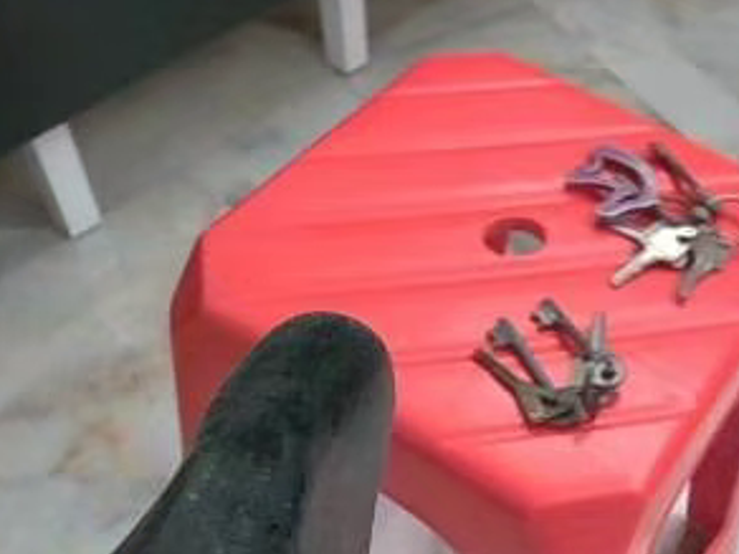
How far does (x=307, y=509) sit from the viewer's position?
0.072 meters

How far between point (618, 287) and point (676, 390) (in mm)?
71

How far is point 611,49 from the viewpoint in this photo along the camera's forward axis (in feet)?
4.571

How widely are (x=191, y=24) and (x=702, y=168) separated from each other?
57.9 cm

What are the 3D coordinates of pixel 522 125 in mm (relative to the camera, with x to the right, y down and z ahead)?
(95, -92, 632)

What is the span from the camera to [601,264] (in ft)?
1.805

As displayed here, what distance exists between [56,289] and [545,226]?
69.4 cm

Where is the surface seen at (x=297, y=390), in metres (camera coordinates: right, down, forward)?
(-0.006, 0.010, 0.087)

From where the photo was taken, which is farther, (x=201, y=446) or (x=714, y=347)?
(x=714, y=347)

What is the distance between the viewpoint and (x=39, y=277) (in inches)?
44.84

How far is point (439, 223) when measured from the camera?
579 mm

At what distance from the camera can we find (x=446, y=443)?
0.478 meters

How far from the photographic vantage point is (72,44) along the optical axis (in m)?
0.937

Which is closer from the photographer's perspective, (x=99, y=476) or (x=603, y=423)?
(x=603, y=423)

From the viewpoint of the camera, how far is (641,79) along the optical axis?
1347 mm

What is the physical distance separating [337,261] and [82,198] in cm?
65.3

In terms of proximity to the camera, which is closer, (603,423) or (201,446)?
(201,446)

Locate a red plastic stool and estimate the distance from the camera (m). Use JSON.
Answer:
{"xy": [461, 428], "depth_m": 0.483}
